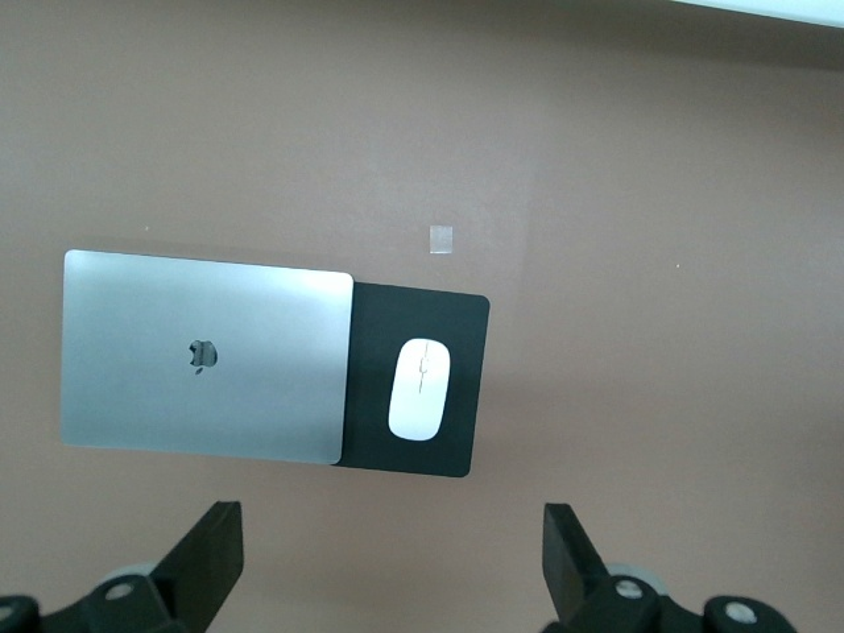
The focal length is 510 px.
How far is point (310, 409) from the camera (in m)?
0.555
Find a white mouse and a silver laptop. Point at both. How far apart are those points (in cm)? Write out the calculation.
White mouse: at (420, 383), depth ≈ 56.3 cm
Silver laptop: at (191, 356), depth ≈ 54.6 cm
Difference across the image ≈ 24.6 cm
Depth difference = 56.3 − 54.6 = 1.7 cm
Straight-line distance = √(difference across the image² + depth difference²) = √(24.6² + 1.7²) = 24.7 cm
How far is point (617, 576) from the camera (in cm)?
11.0
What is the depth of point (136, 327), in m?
0.541
